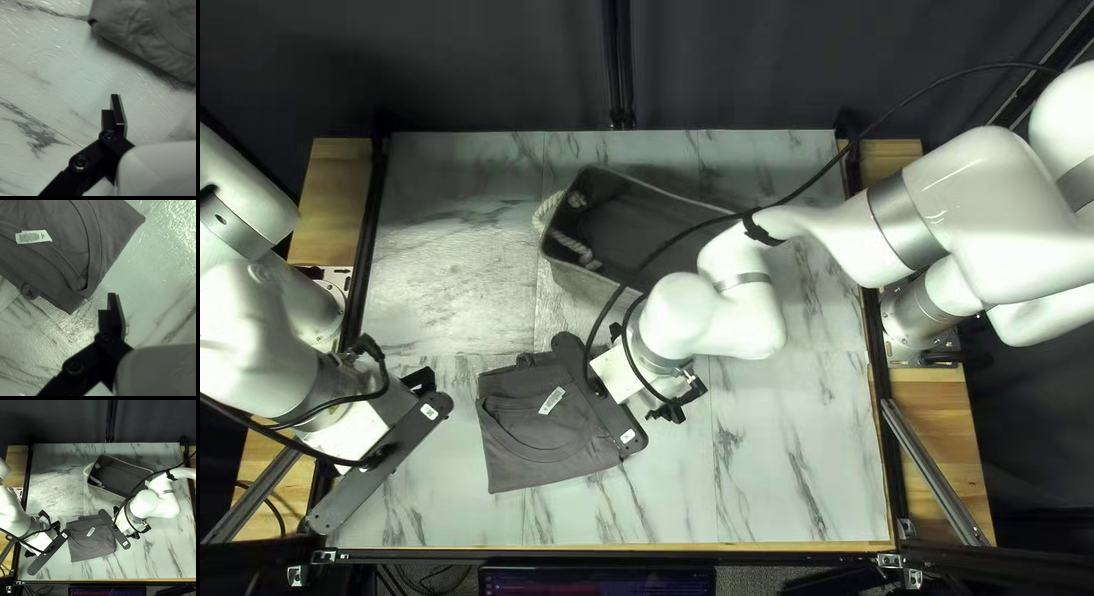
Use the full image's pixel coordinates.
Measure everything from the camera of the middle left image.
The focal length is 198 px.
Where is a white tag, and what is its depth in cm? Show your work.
Pixel: (33, 236)
Edges: (15, 237), (49, 235)
Size in pixels = √((49 - 15)² + (237 - 235)²) = 34 px
True size ≈ 5.4 cm
Distance = focal length · true size / size in pixels = 198 · 5.4 / 34 = 31.4 cm
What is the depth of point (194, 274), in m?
0.336
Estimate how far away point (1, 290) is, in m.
0.366
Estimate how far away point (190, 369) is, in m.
0.071
